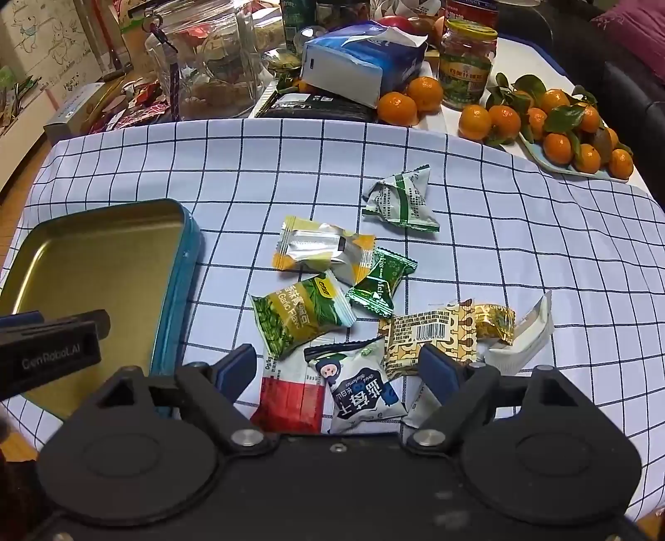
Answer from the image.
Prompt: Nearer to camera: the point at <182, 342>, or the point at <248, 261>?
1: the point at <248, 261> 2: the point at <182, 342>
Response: 2

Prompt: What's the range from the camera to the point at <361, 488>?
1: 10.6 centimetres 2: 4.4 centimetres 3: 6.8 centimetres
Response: 2

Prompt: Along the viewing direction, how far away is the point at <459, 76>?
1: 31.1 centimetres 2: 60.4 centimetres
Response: 1

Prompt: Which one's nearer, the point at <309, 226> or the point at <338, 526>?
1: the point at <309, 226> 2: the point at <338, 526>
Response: 2

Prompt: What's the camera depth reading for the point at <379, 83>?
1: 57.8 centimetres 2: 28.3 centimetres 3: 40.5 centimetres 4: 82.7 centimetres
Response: 2

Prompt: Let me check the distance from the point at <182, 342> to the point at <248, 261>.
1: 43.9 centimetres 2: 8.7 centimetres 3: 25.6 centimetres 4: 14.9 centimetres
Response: 2

